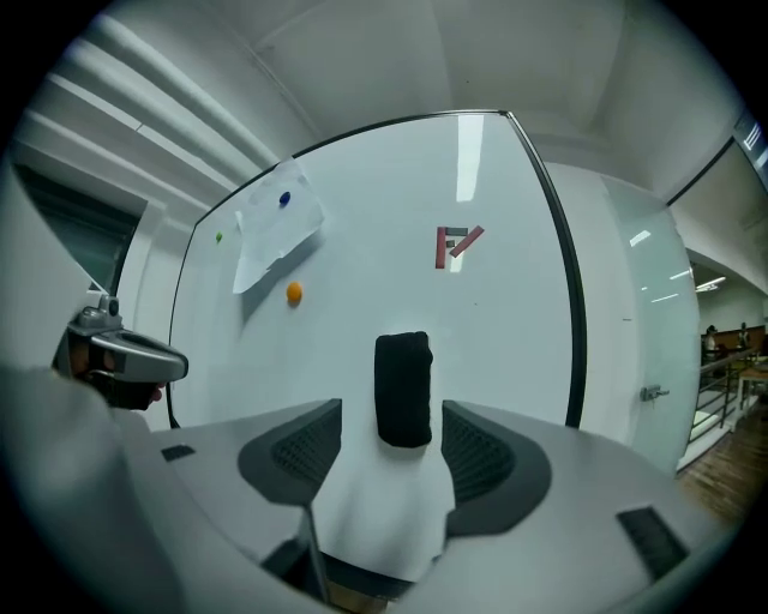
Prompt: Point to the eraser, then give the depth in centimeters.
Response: [403, 390], 16.1 centimetres

